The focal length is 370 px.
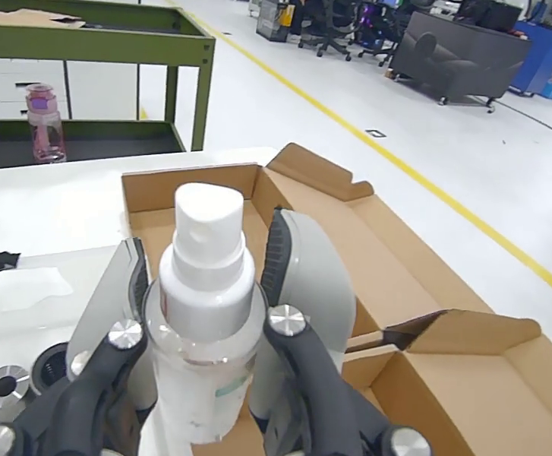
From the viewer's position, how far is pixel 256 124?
2.38m

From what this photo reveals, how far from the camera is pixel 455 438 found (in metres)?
0.30

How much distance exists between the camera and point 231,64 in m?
3.31

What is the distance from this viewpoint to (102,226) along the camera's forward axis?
0.50 meters

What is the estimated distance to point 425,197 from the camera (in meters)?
2.05

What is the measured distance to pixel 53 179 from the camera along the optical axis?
556mm

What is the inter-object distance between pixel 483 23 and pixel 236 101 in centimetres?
253.6

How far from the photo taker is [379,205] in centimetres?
69.8

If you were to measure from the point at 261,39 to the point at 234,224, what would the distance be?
15.924ft

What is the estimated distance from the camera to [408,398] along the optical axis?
0.35 meters

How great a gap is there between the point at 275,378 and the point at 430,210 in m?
2.01

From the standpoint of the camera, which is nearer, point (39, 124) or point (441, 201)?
point (39, 124)

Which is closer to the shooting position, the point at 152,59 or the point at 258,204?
the point at 258,204

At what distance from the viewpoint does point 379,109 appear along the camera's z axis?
3.10 metres

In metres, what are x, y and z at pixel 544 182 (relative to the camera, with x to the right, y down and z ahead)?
(1.795, -0.302, 2.629)

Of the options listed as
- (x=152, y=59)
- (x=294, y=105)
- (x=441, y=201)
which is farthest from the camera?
(x=294, y=105)

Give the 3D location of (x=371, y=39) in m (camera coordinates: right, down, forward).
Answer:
(1.197, -2.407, 4.844)

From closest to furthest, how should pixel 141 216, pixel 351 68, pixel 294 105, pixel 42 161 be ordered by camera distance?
pixel 141 216 → pixel 42 161 → pixel 294 105 → pixel 351 68

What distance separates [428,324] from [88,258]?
13.06 inches

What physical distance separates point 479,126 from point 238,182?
3344mm

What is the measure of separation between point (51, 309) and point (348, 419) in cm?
37.8

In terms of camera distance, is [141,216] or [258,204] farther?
[258,204]

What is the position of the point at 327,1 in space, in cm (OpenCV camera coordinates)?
(57.7, -259.0, 428.2)
